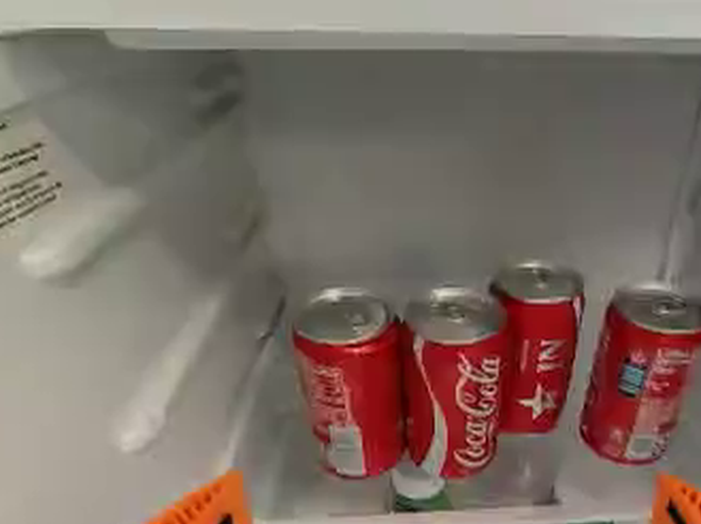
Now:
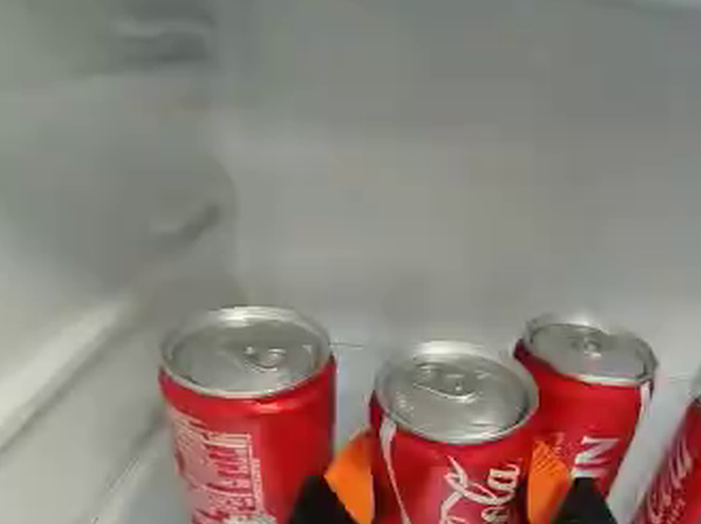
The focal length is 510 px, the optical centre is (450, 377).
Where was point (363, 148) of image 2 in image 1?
[363, 150]
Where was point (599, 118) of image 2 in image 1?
[541, 101]
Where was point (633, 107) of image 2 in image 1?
[566, 89]
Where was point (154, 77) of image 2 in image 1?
[217, 126]
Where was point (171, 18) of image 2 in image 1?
[220, 80]
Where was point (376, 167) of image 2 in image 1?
[374, 163]
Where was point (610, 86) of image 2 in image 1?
[545, 75]
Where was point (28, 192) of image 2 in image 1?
[175, 221]
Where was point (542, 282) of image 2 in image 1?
[515, 235]
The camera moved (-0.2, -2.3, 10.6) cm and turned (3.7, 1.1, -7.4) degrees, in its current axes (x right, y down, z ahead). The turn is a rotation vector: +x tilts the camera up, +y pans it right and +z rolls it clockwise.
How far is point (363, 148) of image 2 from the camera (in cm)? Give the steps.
Match in image 1: (363, 150)
Lens distortion: small
Without the rotation = (363, 150) rotated by (-3.7, -1.1, 7.4) degrees = (383, 178)
Shift in y = 178 - 148 = 30 px
Pixels from centre = 178 - 377 = -199 px
Depth = (focal length · move down - pixels from centre · move ahead) / shift = (510 · (-2.3) - (-199) · 10.6) / 30 = (-1173 - (-2109.4)) / 30 = 936.4 / 30 = 31.2 cm
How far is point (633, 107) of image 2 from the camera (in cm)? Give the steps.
Match in image 1: (566, 89)
Lens distortion: small
Without the rotation = (566, 89) rotated by (-3.7, -1.1, 7.4) degrees = (585, 148)
Shift in x = 585 - 633 = -48 px
Pixels from centre = 585 - 450 = 135 px
Depth = (focal length · move right - pixels from centre · move ahead) / shift = (510 · (-0.2) - 135 · 10.6) / (-48) = (-102 - 1431) / (-48) = -1533 / (-48) = 31.9 cm
